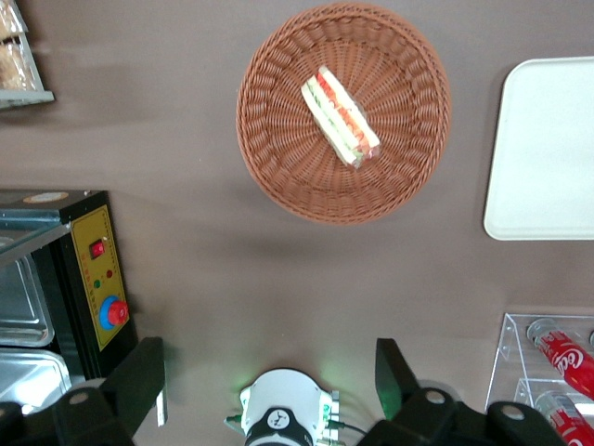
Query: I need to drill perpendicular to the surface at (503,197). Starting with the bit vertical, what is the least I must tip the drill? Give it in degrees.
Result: Approx. 0°
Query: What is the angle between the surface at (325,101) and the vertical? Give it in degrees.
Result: Approx. 44°
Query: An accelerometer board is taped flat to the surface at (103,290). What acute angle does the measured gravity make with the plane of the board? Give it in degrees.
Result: Approx. 2°
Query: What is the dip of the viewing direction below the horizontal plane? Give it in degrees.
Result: Approx. 70°
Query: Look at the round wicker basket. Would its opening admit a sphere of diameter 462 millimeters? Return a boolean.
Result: False
